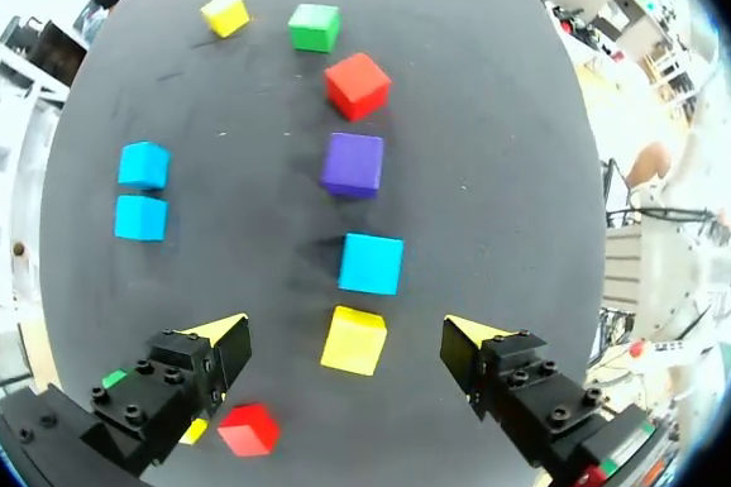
The light-blue cube located at <373, 259> is roughly 3.1 cm across.
The z-distance from the camera to the yellow cube located at <356, 337> is 13.3 cm.
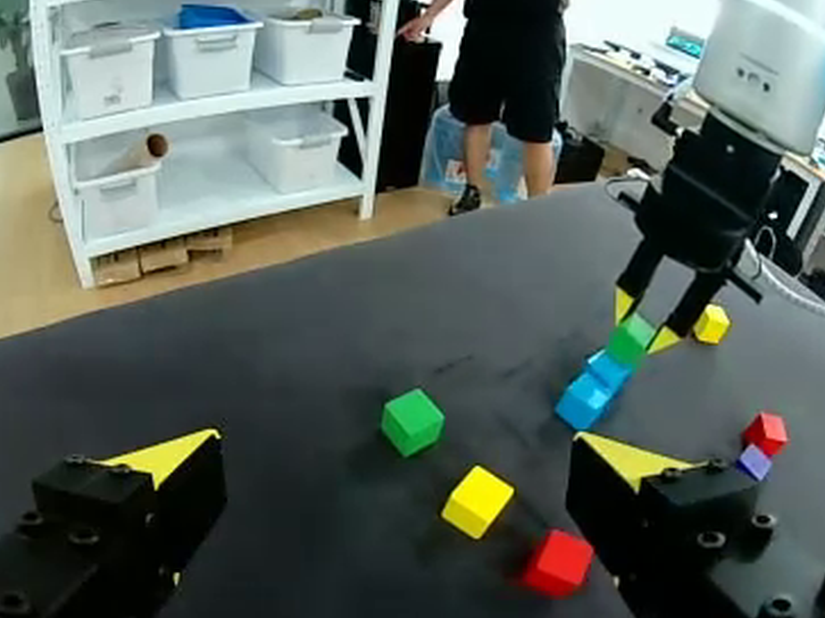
The green cube located at <410, 419> is roughly 4.0 cm across.
The z-distance from the camera to the green cube located at <410, 419> is 30.4 cm.
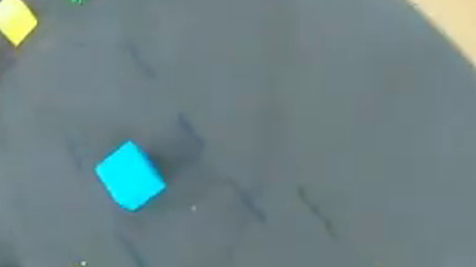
The blue cube located at <129, 175> is roughly 3.4 cm across.
The z-distance from the camera to the blue cube located at <129, 175> is 23.9 cm.
